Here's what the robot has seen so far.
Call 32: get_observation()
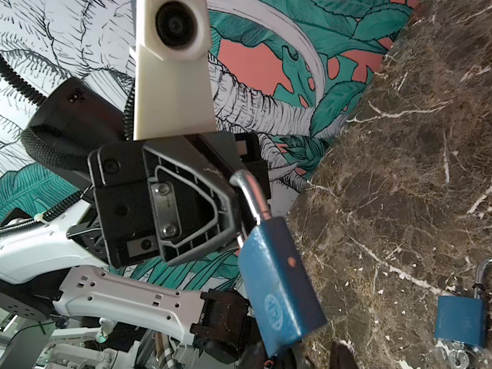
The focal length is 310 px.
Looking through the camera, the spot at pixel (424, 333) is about 301 mm away.
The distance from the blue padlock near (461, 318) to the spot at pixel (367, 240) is 191 mm.
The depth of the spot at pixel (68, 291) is 469 mm.
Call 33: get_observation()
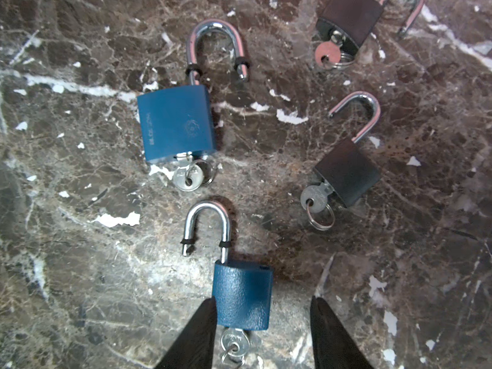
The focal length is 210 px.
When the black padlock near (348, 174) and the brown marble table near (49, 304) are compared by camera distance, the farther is the brown marble table.
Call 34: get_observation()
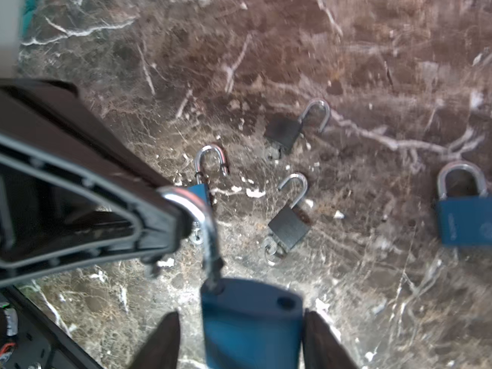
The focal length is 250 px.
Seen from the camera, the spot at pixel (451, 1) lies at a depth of 237 mm.
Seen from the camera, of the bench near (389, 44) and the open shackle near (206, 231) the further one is the bench.
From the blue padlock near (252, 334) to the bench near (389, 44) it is 278 mm.
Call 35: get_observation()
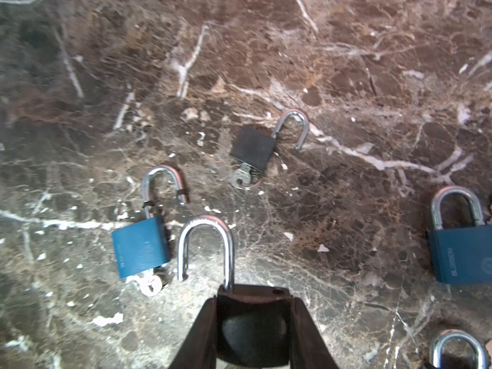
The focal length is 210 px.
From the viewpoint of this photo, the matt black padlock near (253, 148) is 171 mm away.
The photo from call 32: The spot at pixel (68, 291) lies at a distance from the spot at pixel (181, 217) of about 382 mm.
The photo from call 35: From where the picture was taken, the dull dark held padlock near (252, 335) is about 79 mm away.
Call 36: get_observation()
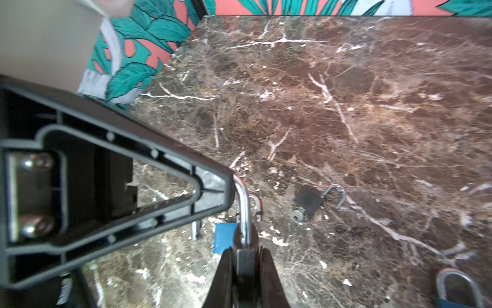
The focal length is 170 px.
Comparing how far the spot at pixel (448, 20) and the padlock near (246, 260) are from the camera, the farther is the spot at pixel (448, 20).
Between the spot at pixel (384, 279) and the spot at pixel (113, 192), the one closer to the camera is the spot at pixel (113, 192).
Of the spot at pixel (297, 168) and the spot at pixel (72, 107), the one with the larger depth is the spot at pixel (297, 168).
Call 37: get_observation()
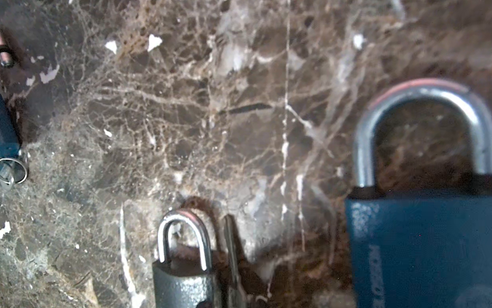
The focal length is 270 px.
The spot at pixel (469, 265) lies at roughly 64 mm from the camera.
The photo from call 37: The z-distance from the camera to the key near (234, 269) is 106 mm.
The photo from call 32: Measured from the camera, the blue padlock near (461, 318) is 258 mm away.
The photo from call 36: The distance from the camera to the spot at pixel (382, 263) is 197 mm.
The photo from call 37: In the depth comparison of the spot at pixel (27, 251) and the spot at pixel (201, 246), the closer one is the spot at pixel (201, 246).
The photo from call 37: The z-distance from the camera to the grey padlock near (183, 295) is 104 mm.
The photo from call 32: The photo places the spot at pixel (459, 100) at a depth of 400 mm.
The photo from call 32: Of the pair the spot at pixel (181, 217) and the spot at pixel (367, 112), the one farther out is the spot at pixel (367, 112).
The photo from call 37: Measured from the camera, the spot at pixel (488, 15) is 71 mm away.
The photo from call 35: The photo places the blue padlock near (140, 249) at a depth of 175 mm.
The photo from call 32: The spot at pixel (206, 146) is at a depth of 175 mm.
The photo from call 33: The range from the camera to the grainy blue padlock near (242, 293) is 124 mm.
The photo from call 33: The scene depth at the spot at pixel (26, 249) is 157 mm.
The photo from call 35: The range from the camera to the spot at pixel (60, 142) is 221 mm.
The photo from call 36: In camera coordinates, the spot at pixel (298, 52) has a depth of 383 mm.
